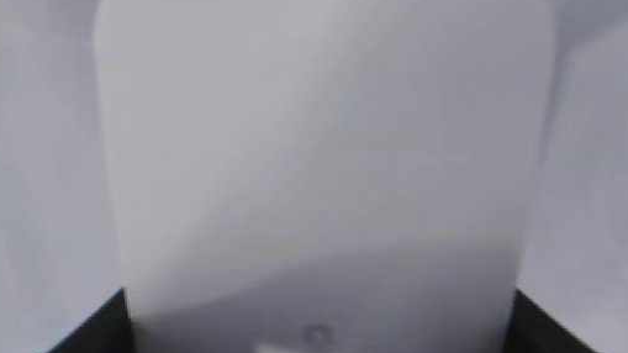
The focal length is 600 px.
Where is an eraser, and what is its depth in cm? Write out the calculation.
Pixel: (325, 161)
Opposite edges: (116, 217), (522, 217)
Apparent span = 522 - 116 = 406 px
Physical span ≈ 6.2 cm
Depth = focal length × physical span / apparent span = 600 × 6.2 / 406 = 9.2 cm
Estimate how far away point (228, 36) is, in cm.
8.4
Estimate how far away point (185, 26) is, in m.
0.08
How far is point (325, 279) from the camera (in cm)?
9.6
